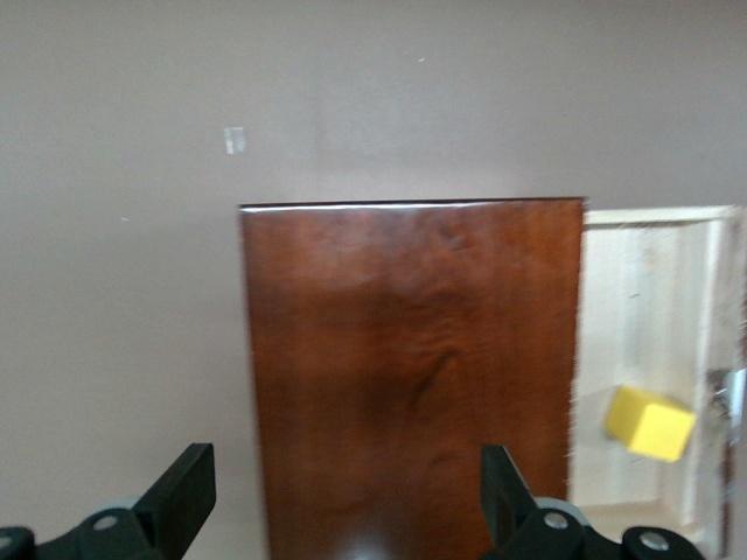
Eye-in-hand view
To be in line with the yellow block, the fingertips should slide 26.0cm right.
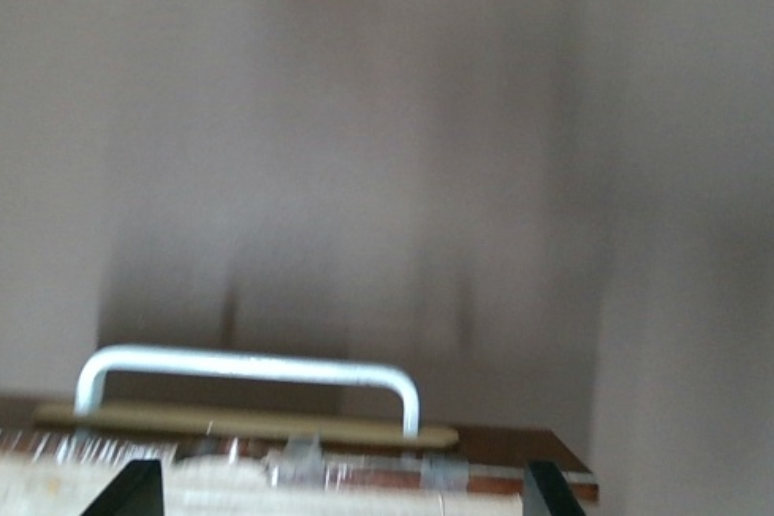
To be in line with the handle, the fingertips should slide 12.7cm left.
